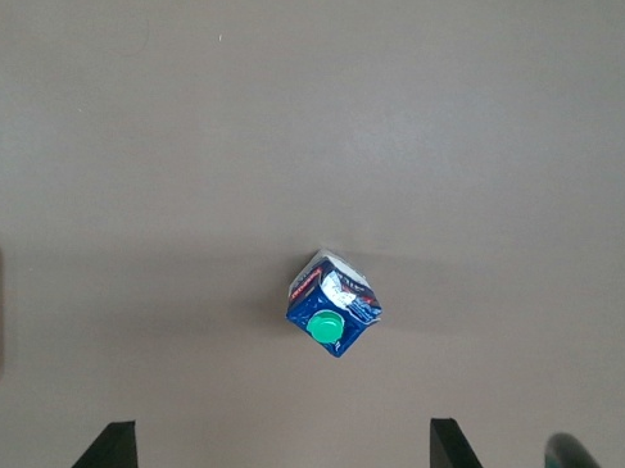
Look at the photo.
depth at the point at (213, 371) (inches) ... 27.0
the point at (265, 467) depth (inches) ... 27.5
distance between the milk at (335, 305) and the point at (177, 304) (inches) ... 11.6
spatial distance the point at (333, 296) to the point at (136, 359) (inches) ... 14.2
